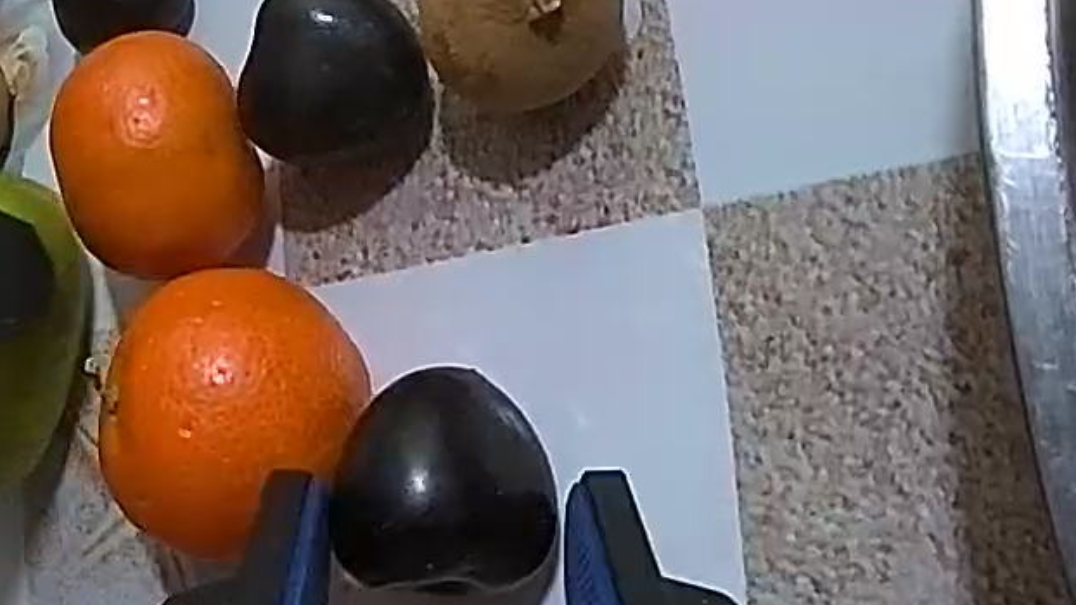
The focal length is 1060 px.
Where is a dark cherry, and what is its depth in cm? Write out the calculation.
Position in the image: (445, 479)
Opposite edges: (434, 594), (460, 367)
Size in the image = √((460 − 434)² + (594 − 367)²) = 228 px
Physical size ≈ 2.8 cm
Depth = focal length × physical size / size in the image = 1060 × 2.8 / 228 = 13.0 cm
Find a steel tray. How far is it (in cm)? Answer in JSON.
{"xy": [1030, 12], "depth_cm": 8.5}
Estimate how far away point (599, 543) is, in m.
0.10
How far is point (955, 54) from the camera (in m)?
0.12
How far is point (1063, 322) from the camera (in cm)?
7.9
